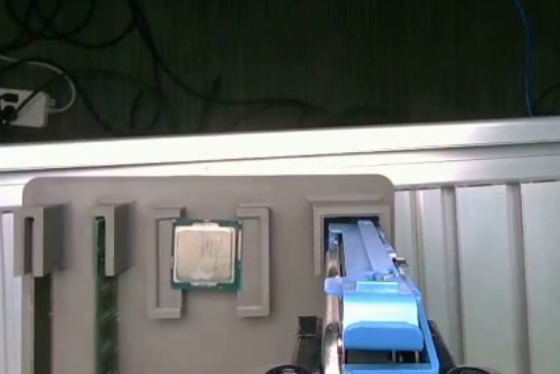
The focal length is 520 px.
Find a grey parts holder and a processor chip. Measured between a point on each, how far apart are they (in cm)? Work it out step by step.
Grey parts holder: at (224, 335), depth ~ 28.9 cm
Processor chip: at (207, 248), depth ~ 28.0 cm
Difference across the image ~ 5.1 cm
Depth difference = 28.9 - 28.0 = 0.9 cm
Total distance = sqrt(difference across the image**2 + depth difference**2) = sqrt(5.1**2 + 0.9**2) = 5.2 cm
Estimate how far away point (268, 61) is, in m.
1.14
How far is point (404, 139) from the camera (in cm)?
30.9
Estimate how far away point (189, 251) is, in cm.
27.9
